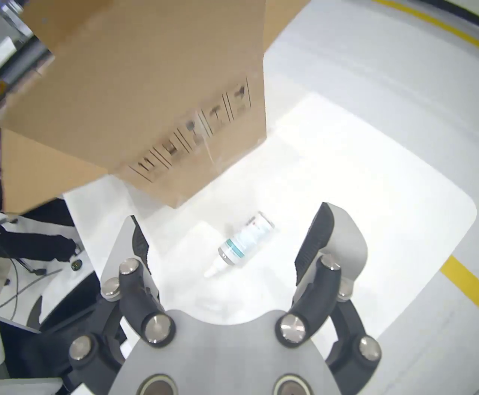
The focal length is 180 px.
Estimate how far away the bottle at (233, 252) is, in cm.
28.3
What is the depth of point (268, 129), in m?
0.377
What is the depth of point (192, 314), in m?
0.291
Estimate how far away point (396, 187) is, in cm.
29.4
